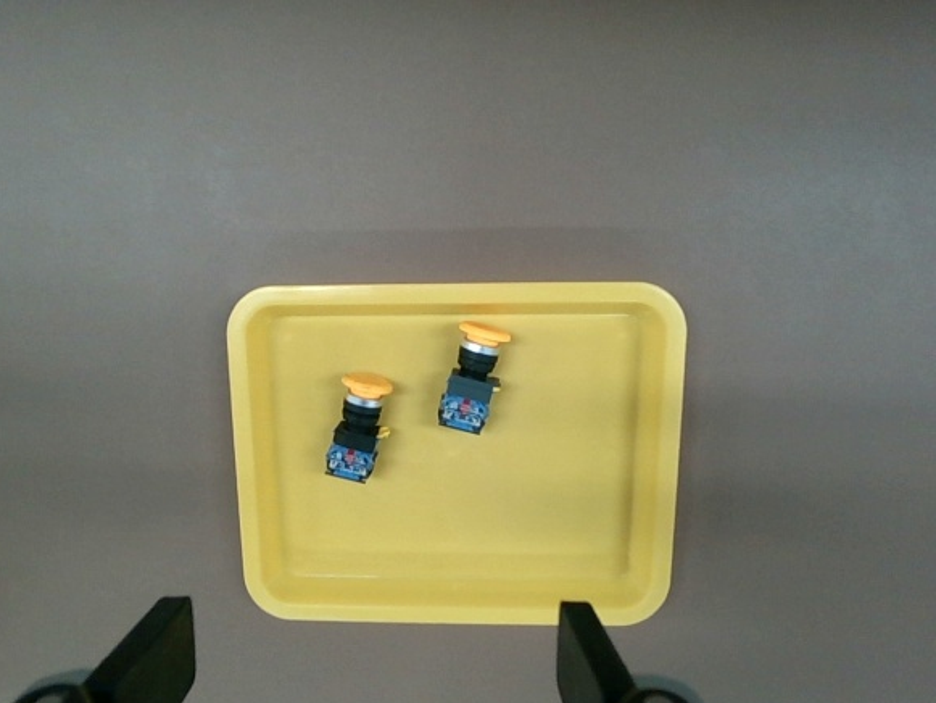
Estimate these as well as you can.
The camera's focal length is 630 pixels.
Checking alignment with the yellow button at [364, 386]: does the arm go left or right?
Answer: left
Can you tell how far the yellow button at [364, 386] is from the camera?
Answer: 45.6 cm
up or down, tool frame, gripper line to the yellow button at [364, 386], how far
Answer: 2.8 cm up
